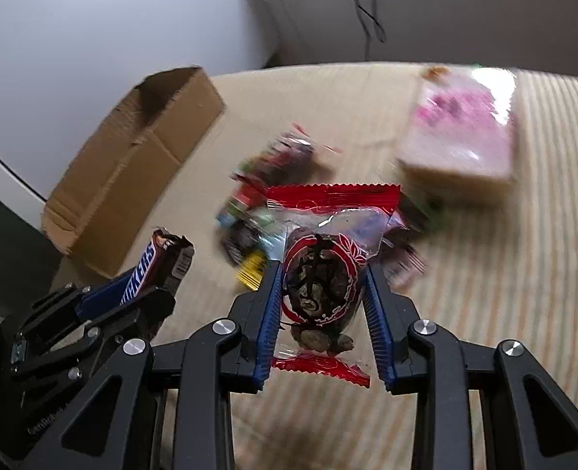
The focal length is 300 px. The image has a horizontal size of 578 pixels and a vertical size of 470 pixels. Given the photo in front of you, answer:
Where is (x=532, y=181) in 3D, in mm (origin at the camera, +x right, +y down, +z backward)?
(178, -33, -163)

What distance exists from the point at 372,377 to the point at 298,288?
8.6cm

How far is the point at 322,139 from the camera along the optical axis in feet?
0.85

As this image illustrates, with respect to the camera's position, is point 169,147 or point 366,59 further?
point 366,59

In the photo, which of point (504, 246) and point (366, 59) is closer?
point (504, 246)

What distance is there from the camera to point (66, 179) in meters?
0.33

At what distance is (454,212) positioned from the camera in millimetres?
183

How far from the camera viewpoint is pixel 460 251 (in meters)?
0.17

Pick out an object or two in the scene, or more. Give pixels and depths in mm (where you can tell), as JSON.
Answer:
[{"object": "red-edged clear snack packet", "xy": [328, 271]}, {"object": "pink-printed pack", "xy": [464, 140], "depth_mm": 167}]

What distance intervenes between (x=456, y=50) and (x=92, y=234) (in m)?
0.68

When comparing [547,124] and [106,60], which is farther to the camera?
[106,60]

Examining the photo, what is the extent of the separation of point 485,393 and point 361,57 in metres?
0.71

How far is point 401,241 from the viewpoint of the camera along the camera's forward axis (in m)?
0.18

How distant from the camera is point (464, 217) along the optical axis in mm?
178

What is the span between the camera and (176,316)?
9.09 inches

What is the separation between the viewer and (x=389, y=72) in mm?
269

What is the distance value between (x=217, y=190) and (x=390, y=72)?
0.22 m

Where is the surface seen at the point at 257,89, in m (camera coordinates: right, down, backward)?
(-0.043, -0.179, -0.340)
